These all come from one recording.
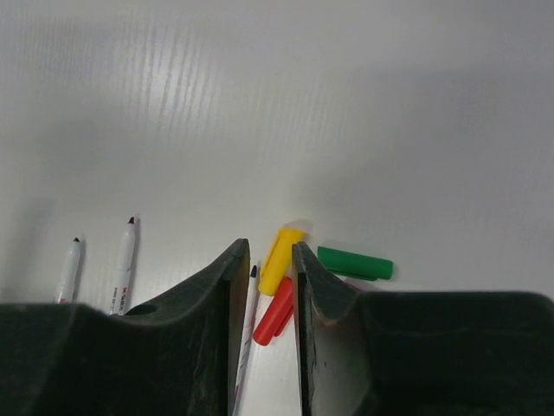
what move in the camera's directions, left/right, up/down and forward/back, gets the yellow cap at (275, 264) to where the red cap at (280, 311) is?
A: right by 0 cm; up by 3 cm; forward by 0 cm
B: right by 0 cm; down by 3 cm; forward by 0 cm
B: right by 0 cm; down by 3 cm; forward by 0 cm
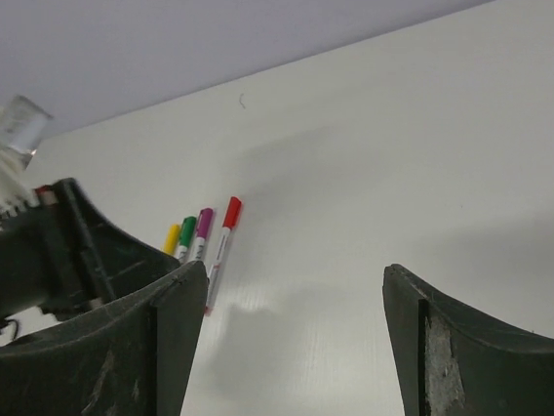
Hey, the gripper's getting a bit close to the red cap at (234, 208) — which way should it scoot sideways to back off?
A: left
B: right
B: right
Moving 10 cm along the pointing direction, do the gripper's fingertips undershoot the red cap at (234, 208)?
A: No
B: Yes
B: Yes
